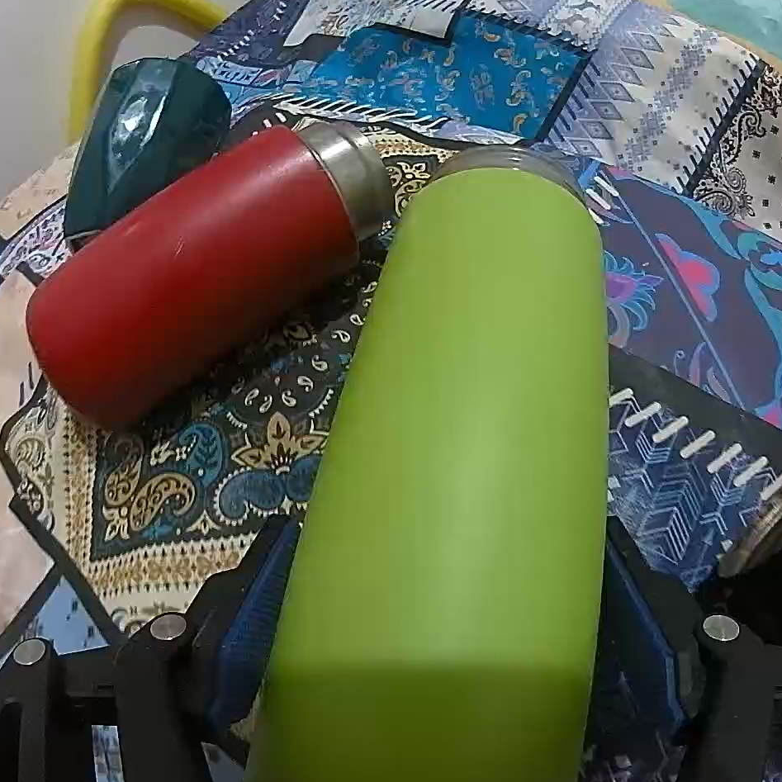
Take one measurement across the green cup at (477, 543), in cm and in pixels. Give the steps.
Physical span ≈ 5.6 cm
Opposite edges: (305, 514), (602, 564)
Span in pixels = √((602 - 305)² + (564 - 514)²) = 301 px
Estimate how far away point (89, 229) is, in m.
0.161
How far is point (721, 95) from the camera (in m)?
0.288
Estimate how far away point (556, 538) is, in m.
0.083
